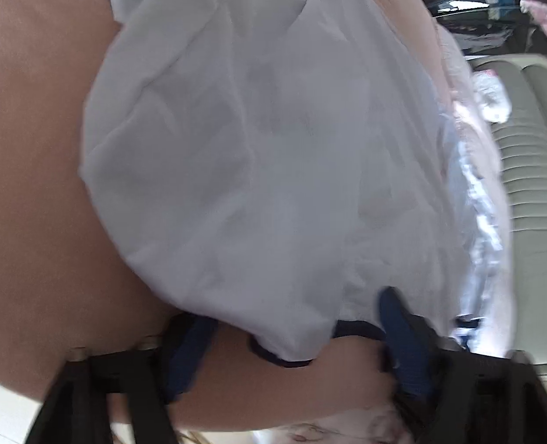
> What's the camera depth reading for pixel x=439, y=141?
33.8 cm
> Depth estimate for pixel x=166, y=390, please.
6.4 cm
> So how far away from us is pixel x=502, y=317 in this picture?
45.3 cm
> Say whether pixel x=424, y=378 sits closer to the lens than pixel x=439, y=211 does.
yes
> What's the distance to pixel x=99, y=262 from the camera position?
8.2 cm
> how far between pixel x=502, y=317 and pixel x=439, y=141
48.9 cm
